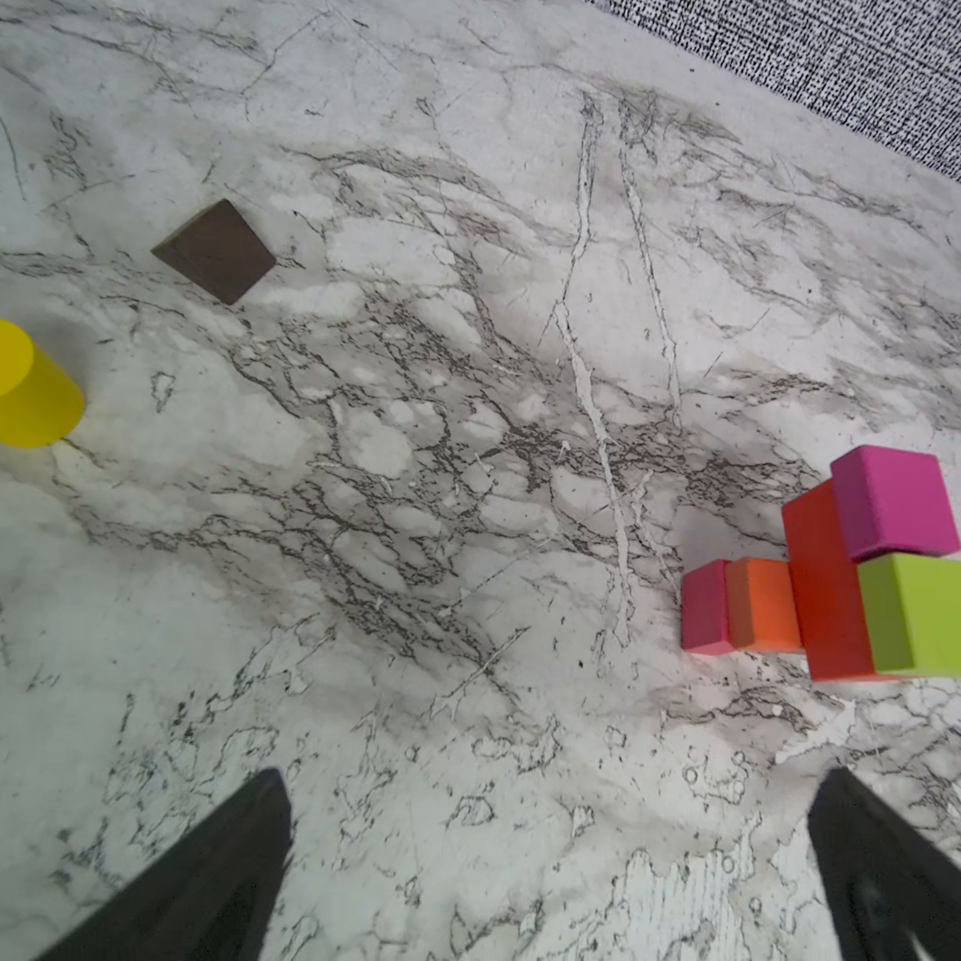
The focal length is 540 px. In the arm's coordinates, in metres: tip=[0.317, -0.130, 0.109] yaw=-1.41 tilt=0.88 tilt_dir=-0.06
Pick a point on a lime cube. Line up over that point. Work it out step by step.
Lime cube: at (929, 615)
Spot straight below the gripper: (465, 767)
Gap right in the picture ≈ 0.113 m
Gap up in the picture ≈ 0.038 m
Picture right, in the arm's axes = (cos(yaw), sin(yaw)) = (cos(-1.41), sin(-1.41)) = (0.160, -0.987)
Picture up, in the arm's axes = (-sin(yaw), cos(yaw)) = (0.987, 0.160)
Move = gap right · picture right + gap up · picture up = 0.113 · (0.160, -0.987) + 0.038 · (0.987, 0.160) = (0.056, -0.105) m
New position = tip + move = (0.317, -0.130) + (0.056, -0.105) = (0.373, -0.235) m
Distance to move = √(0.056² + (-0.105)²) = 0.119 m
Already lined up (within 0.02 m)? 0.119 ≥ 0.02, so no
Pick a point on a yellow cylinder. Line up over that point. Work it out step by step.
Yellow cylinder: at (0, 383)
Spot straight below the gripper: (465, 767)
Gap right in the picture ≈ -0.152 m
Gap up in the picture ≈ 0.105 m
Picture right, in the arm's axes = (cos(yaw), sin(yaw)) = (cos(-1.41), sin(-1.41)) = (0.160, -0.987)
Picture up, in the arm's axes = (-sin(yaw), cos(yaw)) = (0.987, 0.160)
Move = gap right · picture right + gap up · picture up = -0.152 · (0.160, -0.987) + 0.105 · (0.987, 0.160) = (0.079, 0.167) m
New position = tip + move = (0.317, -0.130) + (0.079, 0.167) = (0.396, 0.037) m
Distance to move = √(0.079² + 0.167²) = 0.185 m
Already lined up (within 0.02 m)? 0.185 ≥ 0.02, so no
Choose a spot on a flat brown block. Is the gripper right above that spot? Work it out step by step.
Flat brown block: at (214, 249)
Spot straight below the gripper: (465, 767)
Gap right in the picture ≈ -0.113 m
Gap up in the picture ≈ 0.179 m
Picture right, in the arm's axes = (cos(yaw), sin(yaw)) = (cos(-1.41), sin(-1.41)) = (0.160, -0.987)
Picture up, in the arm's axes = (-sin(yaw), cos(yaw)) = (0.987, 0.160)
Move = gap right · picture right + gap up · picture up = -0.113 · (0.160, -0.987) + 0.179 · (0.987, 0.160) = (0.159, 0.140) m
New position = tip + move = (0.317, -0.130) + (0.159, 0.140) = (0.476, 0.010) m
Distance to move = √(0.159² + 0.140²) = 0.212 m
Lined up (within 0.02 m)? 0.212 ≥ 0.02, so no
